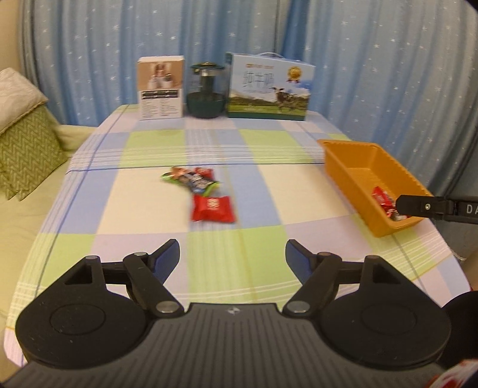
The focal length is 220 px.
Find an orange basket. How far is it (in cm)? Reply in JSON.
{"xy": [357, 166], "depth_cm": 51.5}
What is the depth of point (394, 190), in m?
0.44
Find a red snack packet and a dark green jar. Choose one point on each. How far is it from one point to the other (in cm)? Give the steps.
Red snack packet: pixel (208, 208), depth ~ 32.9 cm
Dark green jar: pixel (206, 92), depth ~ 63.1 cm
Difference across the image ~ 32.5 cm
Depth difference = 63.1 - 32.9 = 30.2 cm
Distance = sqrt(difference across the image**2 + depth difference**2) = sqrt(32.5**2 + 30.2**2) = 44.4 cm
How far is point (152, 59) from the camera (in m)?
0.53
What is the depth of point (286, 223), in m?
0.35
